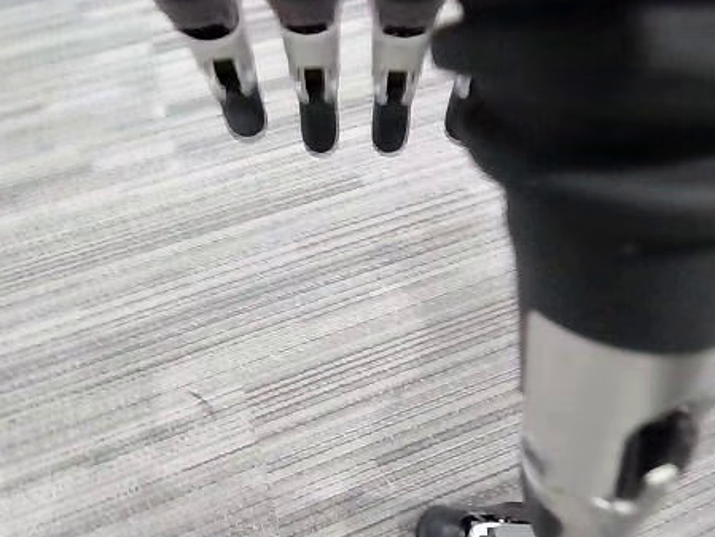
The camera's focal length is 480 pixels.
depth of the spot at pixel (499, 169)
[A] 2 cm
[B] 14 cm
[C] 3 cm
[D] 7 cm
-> D
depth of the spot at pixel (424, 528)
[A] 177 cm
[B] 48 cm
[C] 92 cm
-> B
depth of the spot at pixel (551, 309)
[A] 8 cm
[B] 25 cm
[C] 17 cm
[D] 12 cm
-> A
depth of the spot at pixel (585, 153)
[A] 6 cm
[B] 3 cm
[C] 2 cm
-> A
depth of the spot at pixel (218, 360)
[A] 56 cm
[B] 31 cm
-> A
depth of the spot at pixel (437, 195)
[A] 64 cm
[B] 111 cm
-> A
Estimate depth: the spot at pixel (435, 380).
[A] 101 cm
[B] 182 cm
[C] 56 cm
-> C
